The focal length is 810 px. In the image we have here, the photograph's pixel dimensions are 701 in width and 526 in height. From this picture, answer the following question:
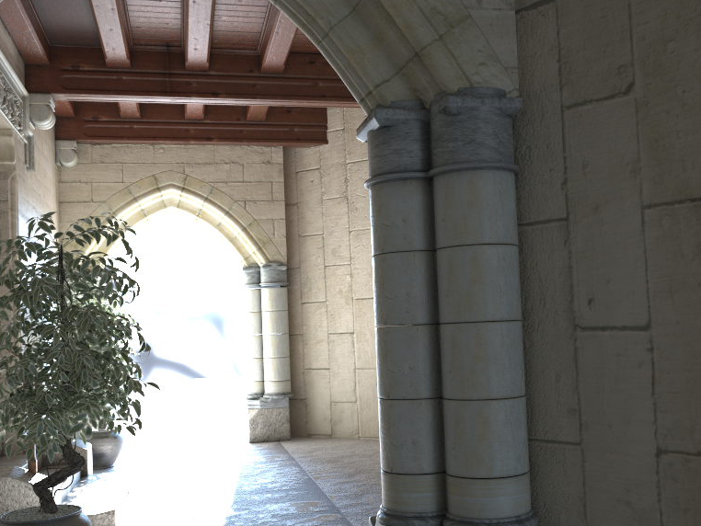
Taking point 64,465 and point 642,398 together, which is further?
point 64,465

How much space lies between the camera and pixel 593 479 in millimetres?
2354

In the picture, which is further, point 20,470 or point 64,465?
point 64,465

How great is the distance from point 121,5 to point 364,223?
10.6 ft

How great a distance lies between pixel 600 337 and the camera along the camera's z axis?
235cm

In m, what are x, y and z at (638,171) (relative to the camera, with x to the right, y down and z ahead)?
(0.81, -0.26, 2.28)

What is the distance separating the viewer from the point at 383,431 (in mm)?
2585

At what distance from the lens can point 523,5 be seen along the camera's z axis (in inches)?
103

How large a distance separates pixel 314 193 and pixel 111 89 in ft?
8.13

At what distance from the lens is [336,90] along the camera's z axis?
678 centimetres

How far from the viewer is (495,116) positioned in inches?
97.5

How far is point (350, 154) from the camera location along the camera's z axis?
809 cm

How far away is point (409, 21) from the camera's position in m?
2.47

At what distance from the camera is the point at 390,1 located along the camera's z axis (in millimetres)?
2472

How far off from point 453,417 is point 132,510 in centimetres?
324

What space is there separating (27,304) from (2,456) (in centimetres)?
266

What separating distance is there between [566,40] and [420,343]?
3.37 feet

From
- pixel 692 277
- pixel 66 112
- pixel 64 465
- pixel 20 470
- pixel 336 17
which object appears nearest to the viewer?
pixel 692 277

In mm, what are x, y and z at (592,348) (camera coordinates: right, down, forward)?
(716, 254, 2371)

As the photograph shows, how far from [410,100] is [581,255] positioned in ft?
2.37

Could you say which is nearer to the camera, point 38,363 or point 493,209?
point 493,209

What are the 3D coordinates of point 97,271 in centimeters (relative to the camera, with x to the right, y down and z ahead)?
(-106, 4, 347)

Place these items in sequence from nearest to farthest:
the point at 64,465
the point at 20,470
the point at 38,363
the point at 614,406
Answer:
the point at 614,406 → the point at 38,363 → the point at 20,470 → the point at 64,465
